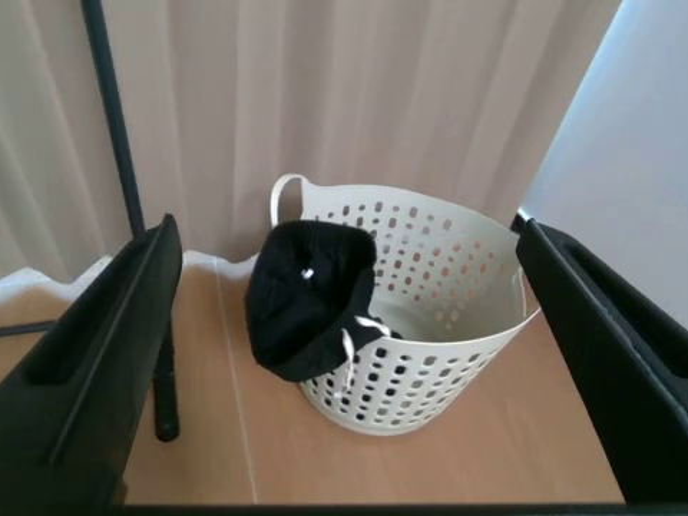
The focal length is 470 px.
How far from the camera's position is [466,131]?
108.2 centimetres

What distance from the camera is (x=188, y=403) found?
85.2 centimetres

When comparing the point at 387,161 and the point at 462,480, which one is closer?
the point at 462,480

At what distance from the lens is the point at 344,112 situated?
3.056ft

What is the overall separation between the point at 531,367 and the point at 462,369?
433mm

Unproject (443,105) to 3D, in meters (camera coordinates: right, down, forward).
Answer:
(0.212, -0.329, 1.017)

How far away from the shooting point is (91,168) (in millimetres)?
878

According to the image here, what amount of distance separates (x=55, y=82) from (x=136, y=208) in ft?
0.988

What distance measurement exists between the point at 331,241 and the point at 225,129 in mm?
359

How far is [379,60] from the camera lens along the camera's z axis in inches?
35.13

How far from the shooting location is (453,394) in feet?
2.566

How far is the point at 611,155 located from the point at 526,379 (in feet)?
1.698

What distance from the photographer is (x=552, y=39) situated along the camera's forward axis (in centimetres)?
99.0

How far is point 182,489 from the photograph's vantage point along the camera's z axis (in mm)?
743

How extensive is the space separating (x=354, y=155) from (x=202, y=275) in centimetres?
45.4

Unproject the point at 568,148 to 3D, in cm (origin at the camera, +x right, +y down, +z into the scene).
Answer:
(53.4, -26.3, 114.7)

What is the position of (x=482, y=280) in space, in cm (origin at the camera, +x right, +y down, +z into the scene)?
(25.4, 4.1, 88.4)

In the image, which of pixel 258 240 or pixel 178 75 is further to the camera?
pixel 258 240

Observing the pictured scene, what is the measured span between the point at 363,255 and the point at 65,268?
0.689m

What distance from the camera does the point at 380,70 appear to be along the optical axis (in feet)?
2.980

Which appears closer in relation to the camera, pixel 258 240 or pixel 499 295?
pixel 499 295
